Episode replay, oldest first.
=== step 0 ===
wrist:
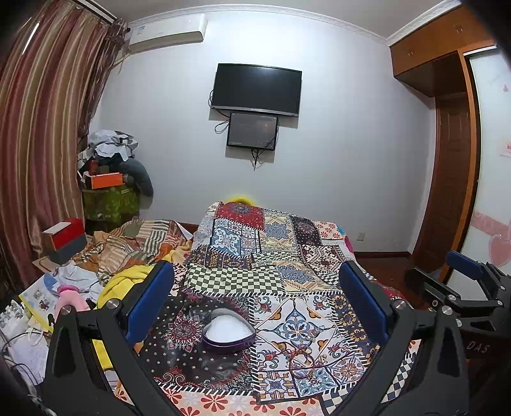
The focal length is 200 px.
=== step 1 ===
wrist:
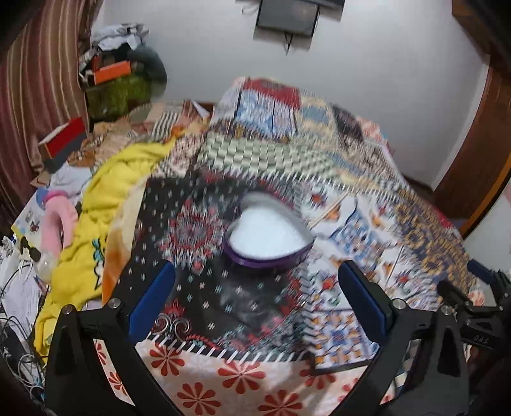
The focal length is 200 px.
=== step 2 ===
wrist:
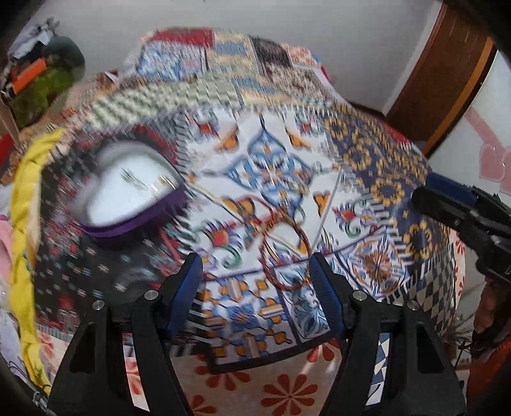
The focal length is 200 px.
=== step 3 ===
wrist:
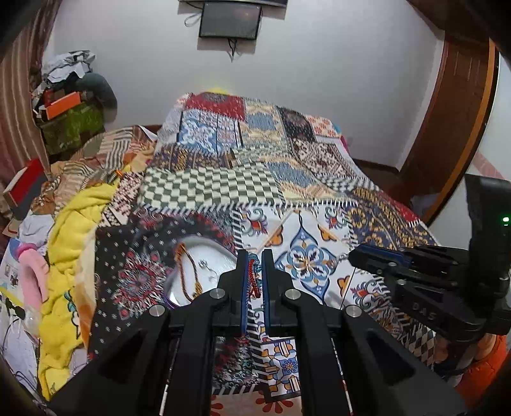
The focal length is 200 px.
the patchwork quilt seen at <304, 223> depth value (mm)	305
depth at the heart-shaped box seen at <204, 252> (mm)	233
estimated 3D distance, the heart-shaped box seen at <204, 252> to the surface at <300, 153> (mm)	546
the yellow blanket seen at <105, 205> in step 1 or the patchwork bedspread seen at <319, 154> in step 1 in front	yellow blanket
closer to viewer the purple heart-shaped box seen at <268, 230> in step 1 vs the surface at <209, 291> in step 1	surface at <209, 291> in step 1
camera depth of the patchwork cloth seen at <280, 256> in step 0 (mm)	732
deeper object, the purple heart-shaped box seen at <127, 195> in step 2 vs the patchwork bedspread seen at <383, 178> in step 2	patchwork bedspread
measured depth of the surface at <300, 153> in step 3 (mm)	669
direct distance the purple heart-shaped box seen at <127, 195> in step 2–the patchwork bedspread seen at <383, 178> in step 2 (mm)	272
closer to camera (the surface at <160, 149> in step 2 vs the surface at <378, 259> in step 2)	surface at <378, 259> in step 2
